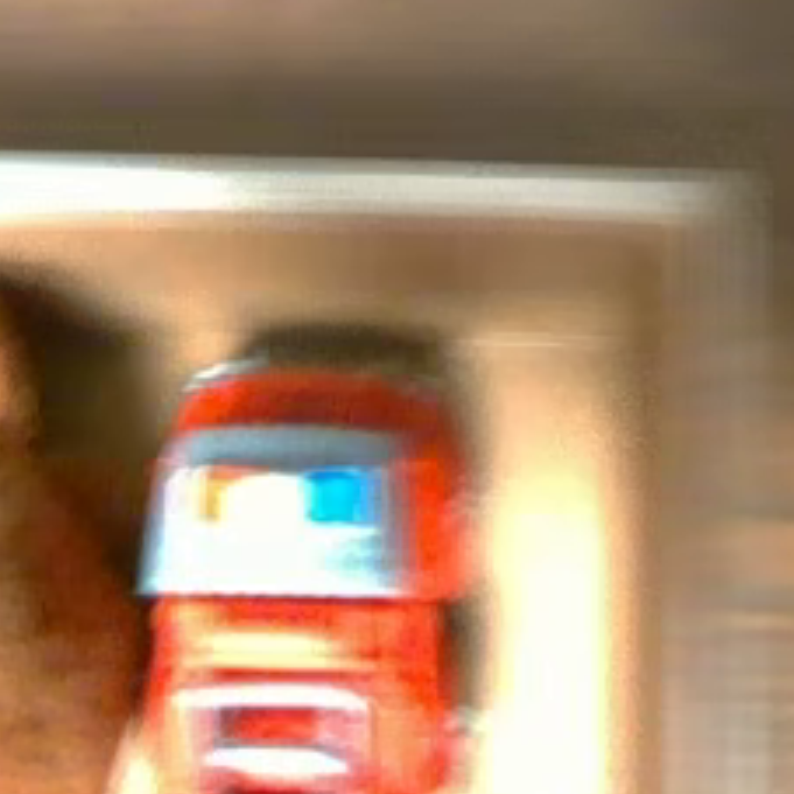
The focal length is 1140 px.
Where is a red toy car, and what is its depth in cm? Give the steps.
Pixel: (309, 508)
Edges: (155, 610), (452, 610)
Size in the image = 452 − 155 = 297 px
Physical size ≈ 4.8 cm
Depth = focal length × physical size / size in the image = 1140 × 4.8 / 297 = 18.4 cm
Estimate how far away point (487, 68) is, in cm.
27.4
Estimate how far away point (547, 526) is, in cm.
25.4
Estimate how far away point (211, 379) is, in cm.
20.5
